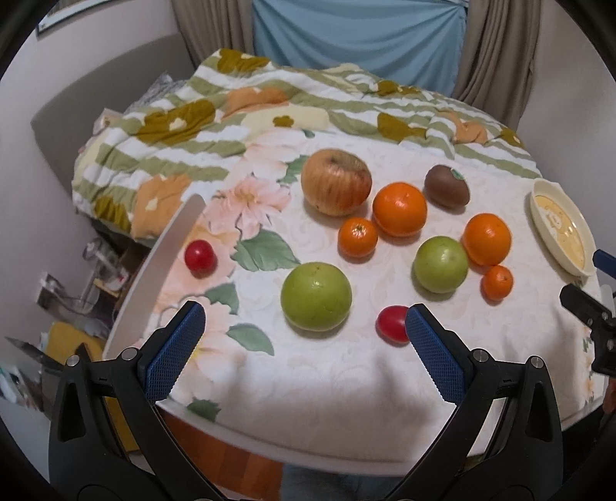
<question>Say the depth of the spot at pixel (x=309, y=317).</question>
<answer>The distance between the lens and the spot at pixel (x=309, y=317) is 0.156 m.</answer>
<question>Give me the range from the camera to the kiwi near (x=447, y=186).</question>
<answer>The kiwi near (x=447, y=186) sits 0.235 m from the camera.</answer>
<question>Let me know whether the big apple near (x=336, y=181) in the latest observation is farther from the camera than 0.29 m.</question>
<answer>no</answer>
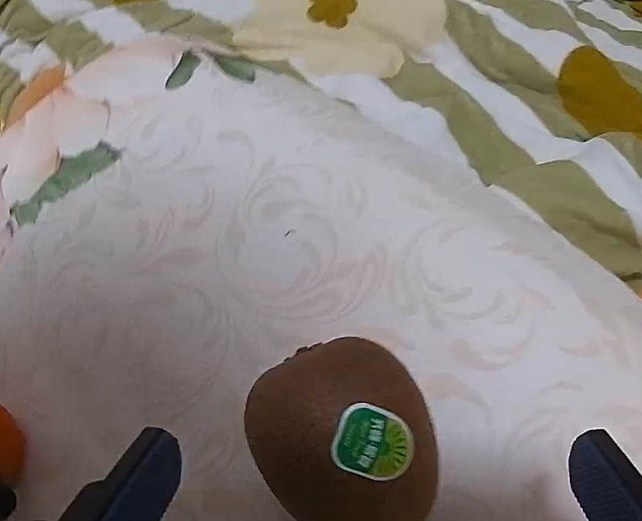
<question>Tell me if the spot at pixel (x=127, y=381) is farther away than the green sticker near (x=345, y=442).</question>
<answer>yes</answer>
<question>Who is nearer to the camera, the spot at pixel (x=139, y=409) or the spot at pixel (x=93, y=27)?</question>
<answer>In the comparison between the spot at pixel (x=139, y=409) and the spot at pixel (x=93, y=27), the closer to the camera is the spot at pixel (x=139, y=409).</answer>
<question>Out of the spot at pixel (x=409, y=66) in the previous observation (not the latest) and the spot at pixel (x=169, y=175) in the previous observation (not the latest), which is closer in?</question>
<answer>The nearer to the camera, of the spot at pixel (x=409, y=66) in the previous observation (not the latest) and the spot at pixel (x=169, y=175) in the previous observation (not the latest), is the spot at pixel (x=169, y=175) in the previous observation (not the latest).</answer>
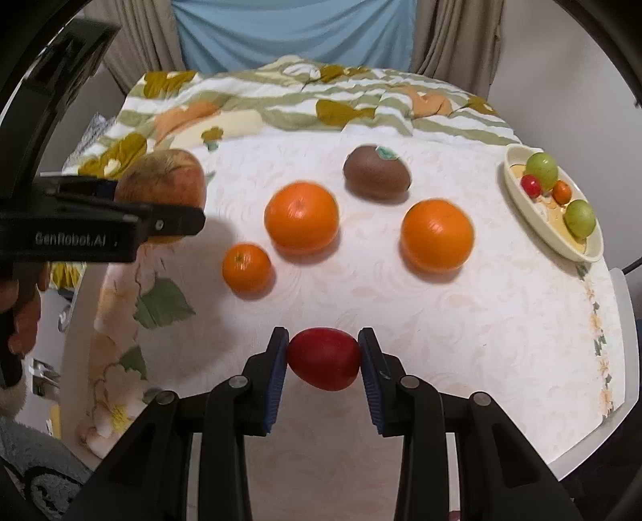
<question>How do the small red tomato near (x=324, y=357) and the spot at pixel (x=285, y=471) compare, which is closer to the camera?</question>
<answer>Looking at the small red tomato near (x=324, y=357) and the spot at pixel (x=285, y=471), the camera sits closer to the small red tomato near (x=324, y=357).</answer>
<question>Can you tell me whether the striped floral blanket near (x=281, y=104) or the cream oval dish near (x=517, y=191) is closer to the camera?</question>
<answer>From the camera's viewpoint, the closer of the striped floral blanket near (x=281, y=104) and the cream oval dish near (x=517, y=191) is the cream oval dish.</answer>
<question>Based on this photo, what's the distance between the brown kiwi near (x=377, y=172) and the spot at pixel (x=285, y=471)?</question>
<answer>As the crow flies, the brown kiwi near (x=377, y=172) to the spot at pixel (x=285, y=471) is 0.242 m.</answer>
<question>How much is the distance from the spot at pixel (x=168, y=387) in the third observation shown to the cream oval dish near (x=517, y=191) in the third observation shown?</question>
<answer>The distance of the spot at pixel (x=168, y=387) in the third observation shown from the cream oval dish near (x=517, y=191) in the third observation shown is about 0.382 m.</answer>
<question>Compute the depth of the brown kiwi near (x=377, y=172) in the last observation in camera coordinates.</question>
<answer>The range from the camera to the brown kiwi near (x=377, y=172) in the last observation is 0.196 m.</answer>
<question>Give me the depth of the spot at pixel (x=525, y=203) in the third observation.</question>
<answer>The camera depth at the spot at pixel (x=525, y=203) in the third observation is 0.189 m.</answer>
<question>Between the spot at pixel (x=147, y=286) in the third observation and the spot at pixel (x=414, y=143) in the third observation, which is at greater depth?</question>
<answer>For the spot at pixel (x=147, y=286) in the third observation versus the spot at pixel (x=414, y=143) in the third observation, the deeper object is the spot at pixel (x=414, y=143) in the third observation.</answer>
